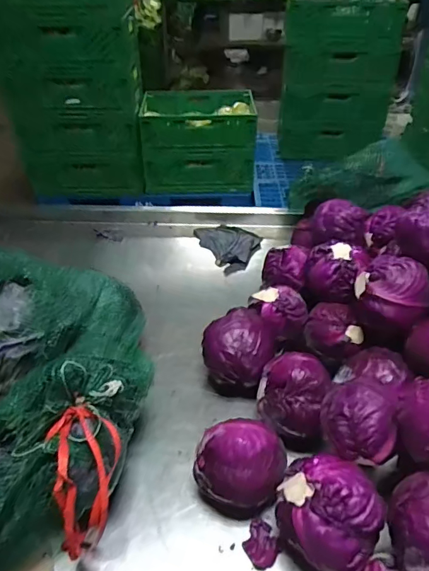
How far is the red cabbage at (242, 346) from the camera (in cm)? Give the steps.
Edge pixels: (239, 307), (239, 396)
Physical span: about 15.0 cm
Apparent span = 396 - 307 = 89 px
Focal length: about 460 px
Depth = focal length * physical span / apparent span = 460 * 15.0 / 89 = 77.5 cm
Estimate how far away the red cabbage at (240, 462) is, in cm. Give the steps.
Edge pixels: (239, 417), (240, 519)
Physical span: about 13.4 cm
Apparent span = sqrt((240 - 239)^2 + (519 - 417)^2) = 102 px
Depth = focal length * physical span / apparent span = 460 * 13.4 / 102 = 60.4 cm
